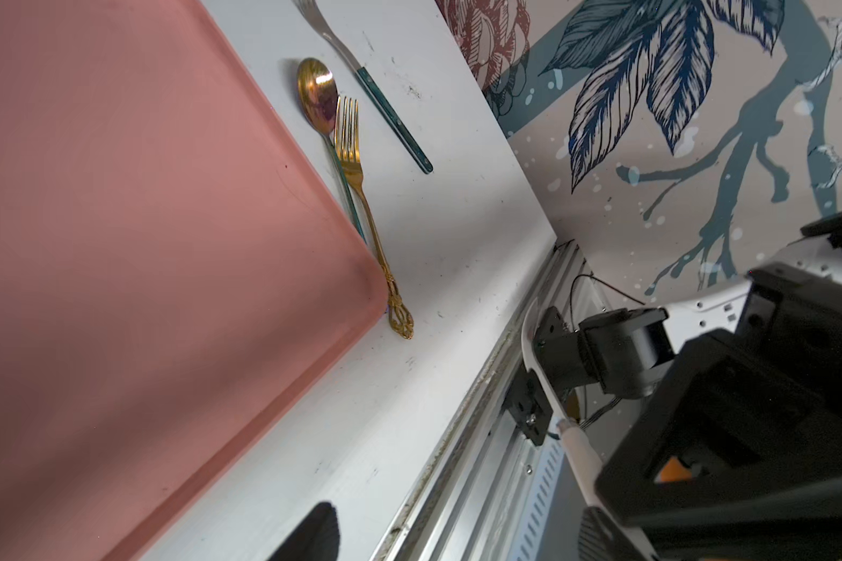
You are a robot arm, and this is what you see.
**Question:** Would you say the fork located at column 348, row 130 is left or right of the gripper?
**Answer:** Left

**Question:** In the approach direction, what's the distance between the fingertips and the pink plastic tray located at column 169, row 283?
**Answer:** 12.6 cm

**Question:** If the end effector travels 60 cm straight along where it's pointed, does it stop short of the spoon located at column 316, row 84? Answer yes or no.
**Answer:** No

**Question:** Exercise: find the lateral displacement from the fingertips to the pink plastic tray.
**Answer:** 16.4 cm to the left

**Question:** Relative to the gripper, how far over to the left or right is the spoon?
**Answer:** 12.2 cm to the left

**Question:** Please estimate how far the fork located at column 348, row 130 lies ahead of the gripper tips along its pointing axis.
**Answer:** 30.6 cm

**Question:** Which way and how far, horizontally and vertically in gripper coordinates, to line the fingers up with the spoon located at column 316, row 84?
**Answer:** 12.2 cm to the left; 11.3 cm up

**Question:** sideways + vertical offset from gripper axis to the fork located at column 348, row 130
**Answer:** 10.4 cm to the left; 7.9 cm up

